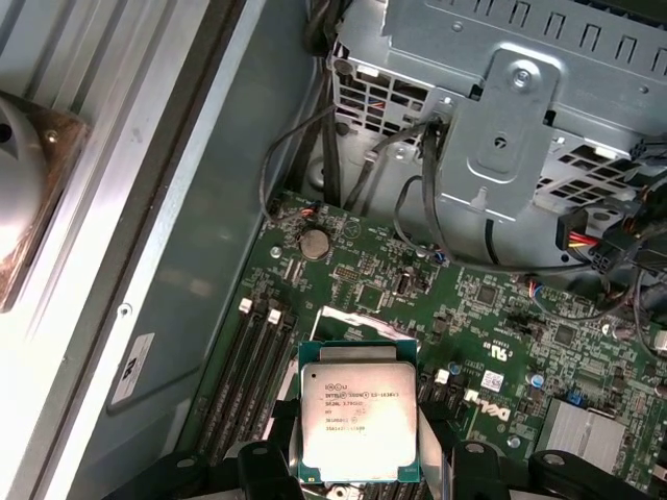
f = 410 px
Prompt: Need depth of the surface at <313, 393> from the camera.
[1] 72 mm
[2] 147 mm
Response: 2

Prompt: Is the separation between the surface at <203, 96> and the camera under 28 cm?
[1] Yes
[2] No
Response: 1

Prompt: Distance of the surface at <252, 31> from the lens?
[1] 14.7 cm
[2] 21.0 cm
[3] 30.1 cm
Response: 1

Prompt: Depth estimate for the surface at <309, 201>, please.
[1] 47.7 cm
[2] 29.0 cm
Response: 2

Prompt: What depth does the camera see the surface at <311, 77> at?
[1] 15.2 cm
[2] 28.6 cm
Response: 2

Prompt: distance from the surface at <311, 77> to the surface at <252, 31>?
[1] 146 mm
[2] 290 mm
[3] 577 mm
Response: 1

